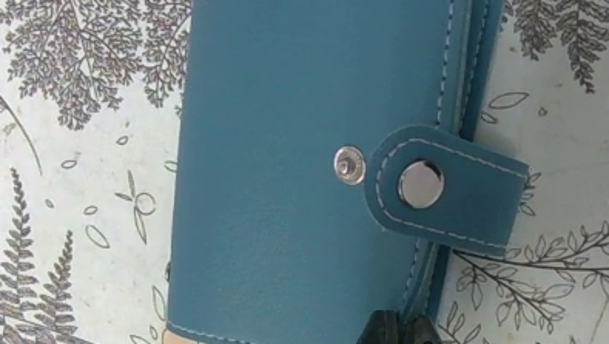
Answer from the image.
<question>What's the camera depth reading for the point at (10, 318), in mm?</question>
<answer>About 228 mm.</answer>
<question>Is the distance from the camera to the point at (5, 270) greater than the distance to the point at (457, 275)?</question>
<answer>yep</answer>
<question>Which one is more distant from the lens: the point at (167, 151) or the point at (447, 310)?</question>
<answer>It would be the point at (167, 151).</answer>
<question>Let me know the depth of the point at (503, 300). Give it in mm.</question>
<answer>Its depth is about 155 mm.</answer>
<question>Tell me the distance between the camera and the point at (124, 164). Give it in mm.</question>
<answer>Close to 205 mm.</answer>
